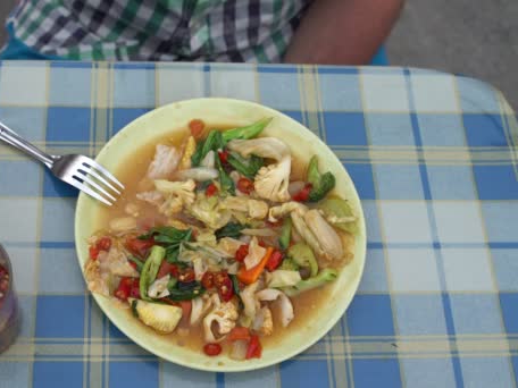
The camera is separated from the silver fork by 0.788 m.
The food on plate located at <223, 238> has a depth from the camera of 0.758 m.
Along the optical axis, the spot at pixel <493, 112> lies beyond the spot at pixel <143, 320> by 0.117 m.
The spot at pixel <106, 102> is at a depth of 0.828 m.
The z-distance from the camera to the spot at pixel <453, 221> is 0.798 m.
